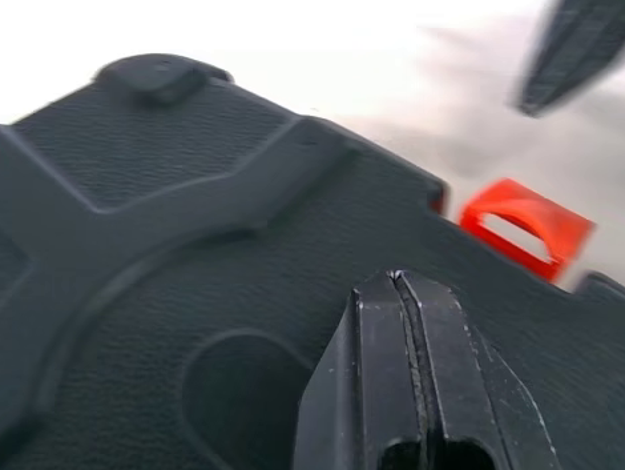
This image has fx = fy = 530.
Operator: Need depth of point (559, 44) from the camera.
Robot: About 15.9 cm
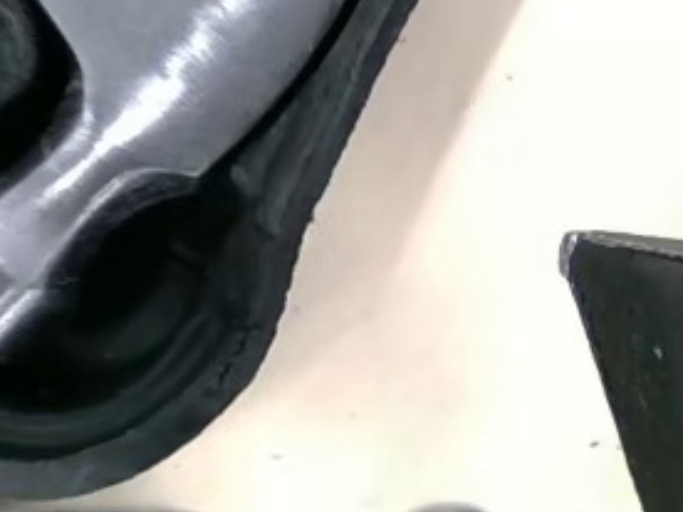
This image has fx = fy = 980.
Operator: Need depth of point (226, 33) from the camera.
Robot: About 11.9 cm
